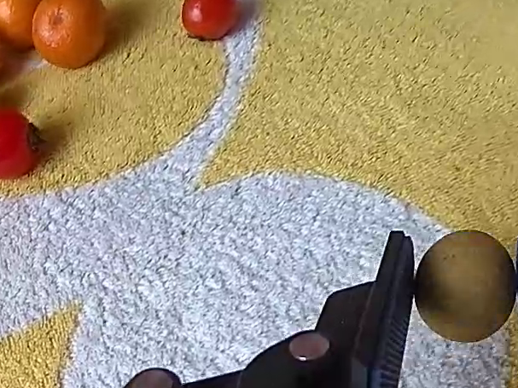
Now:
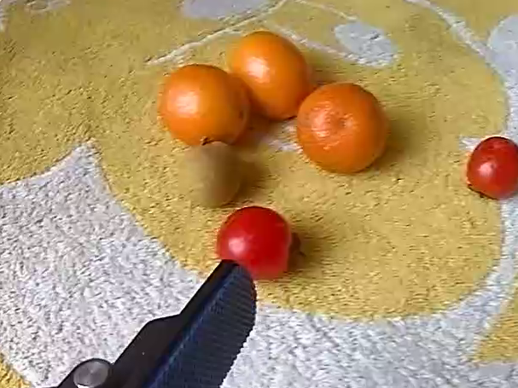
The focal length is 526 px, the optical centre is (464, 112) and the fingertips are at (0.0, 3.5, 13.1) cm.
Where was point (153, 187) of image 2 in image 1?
out of view
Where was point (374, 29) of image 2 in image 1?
out of view
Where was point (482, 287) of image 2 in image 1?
[206, 119]
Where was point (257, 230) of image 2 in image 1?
[1, 133]
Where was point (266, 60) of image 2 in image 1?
out of view
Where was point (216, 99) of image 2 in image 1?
out of view
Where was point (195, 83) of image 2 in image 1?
out of view
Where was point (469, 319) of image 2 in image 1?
[194, 151]
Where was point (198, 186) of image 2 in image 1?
out of view
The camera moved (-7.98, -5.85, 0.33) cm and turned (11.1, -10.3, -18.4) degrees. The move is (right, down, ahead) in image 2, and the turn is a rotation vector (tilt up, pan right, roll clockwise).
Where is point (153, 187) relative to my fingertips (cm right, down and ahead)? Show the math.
In image 1: out of view, so can't triangulate
Depth ≈ 19.7 cm
Right of the camera ≈ -13.4 cm
Down from the camera ≈ 3.2 cm
Offset = (right, down, depth) - fingertips = (-13.4, 3.2, 19.7) - (0.0, 3.5, 13.1) = (-13.4, -0.3, 6.6) cm
Would closing now pinch that exact spot? no
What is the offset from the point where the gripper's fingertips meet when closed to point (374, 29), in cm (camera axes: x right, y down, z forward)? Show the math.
In image 1: out of view, so can't triangulate
Depth ≈ 31.5 cm
Right of the camera ≈ -5.5 cm
Down from the camera ≈ -5.1 cm
Offset = (right, down, depth) - fingertips = (-5.5, -5.1, 31.5) - (0.0, 3.5, 13.1) = (-5.5, -8.6, 18.4) cm
Would closing now pinch that exact spot? no
